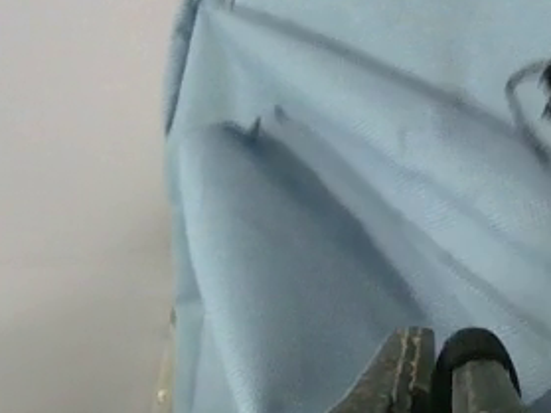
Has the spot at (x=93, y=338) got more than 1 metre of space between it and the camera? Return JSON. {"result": false}
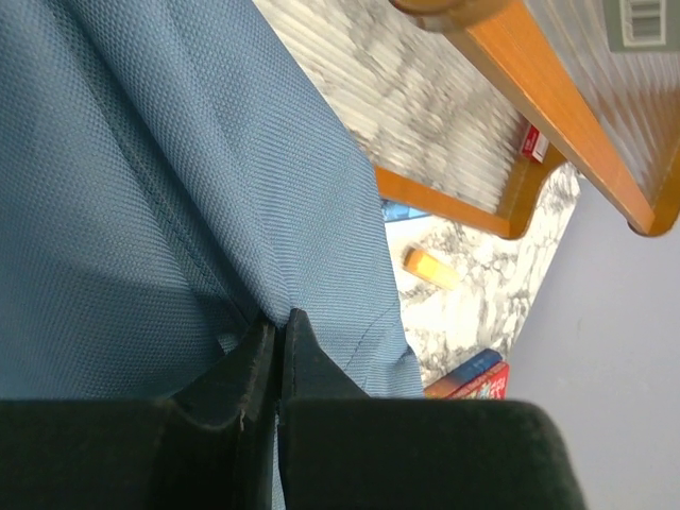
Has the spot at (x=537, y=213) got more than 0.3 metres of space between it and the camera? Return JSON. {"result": true}
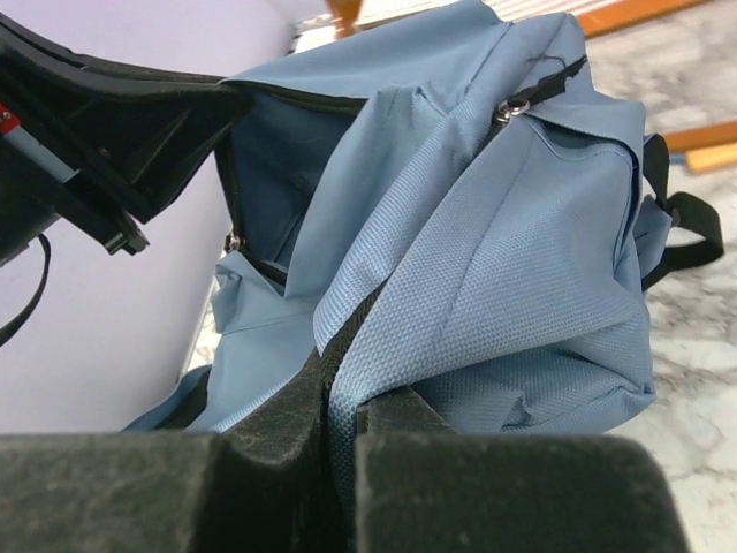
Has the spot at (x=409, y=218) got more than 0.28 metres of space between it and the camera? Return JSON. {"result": false}
